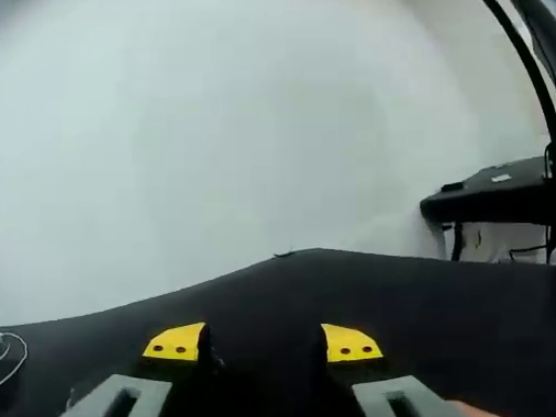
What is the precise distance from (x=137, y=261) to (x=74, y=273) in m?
0.183

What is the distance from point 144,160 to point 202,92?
22.4 cm

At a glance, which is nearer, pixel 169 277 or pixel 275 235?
pixel 169 277

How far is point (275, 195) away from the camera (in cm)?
56.4

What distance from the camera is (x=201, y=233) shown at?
49.7 cm

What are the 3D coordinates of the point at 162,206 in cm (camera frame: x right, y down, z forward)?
(-25.6, -0.5, 46.9)

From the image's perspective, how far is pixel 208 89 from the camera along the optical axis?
520 millimetres

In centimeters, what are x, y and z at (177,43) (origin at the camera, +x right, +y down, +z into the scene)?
(-27.8, -47.8, 49.4)

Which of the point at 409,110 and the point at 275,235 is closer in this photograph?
the point at 275,235

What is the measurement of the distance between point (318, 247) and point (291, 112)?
1.213 feet

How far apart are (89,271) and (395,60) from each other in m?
1.334

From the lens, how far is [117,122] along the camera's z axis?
1.427 feet

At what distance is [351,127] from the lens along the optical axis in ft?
2.175

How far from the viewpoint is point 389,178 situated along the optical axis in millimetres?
707

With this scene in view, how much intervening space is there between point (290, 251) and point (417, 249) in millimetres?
521

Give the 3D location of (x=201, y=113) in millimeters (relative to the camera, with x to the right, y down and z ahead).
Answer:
(-183, -234, 512)

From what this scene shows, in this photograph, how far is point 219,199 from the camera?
516 millimetres

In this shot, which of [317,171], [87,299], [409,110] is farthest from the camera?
[409,110]

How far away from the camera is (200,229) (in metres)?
0.497

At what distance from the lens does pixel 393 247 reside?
69.9 centimetres

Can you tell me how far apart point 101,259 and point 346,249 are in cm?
63.4

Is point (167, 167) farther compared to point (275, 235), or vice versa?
point (275, 235)

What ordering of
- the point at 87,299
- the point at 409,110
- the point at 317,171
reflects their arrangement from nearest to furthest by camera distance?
the point at 87,299 → the point at 317,171 → the point at 409,110
